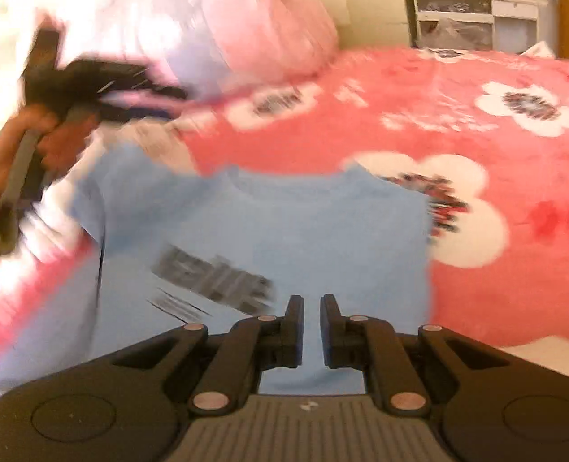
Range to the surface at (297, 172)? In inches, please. It's roughly 19.0 inches from the lens.
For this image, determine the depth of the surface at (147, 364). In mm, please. Roughly 74 millimeters from the viewpoint.
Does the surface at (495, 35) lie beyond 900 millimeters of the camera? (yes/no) Yes
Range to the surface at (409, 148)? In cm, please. Maybe 45.7 centimeters.
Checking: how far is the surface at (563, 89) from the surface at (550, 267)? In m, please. About 0.605 meters apart.
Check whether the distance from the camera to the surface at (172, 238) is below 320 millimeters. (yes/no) No
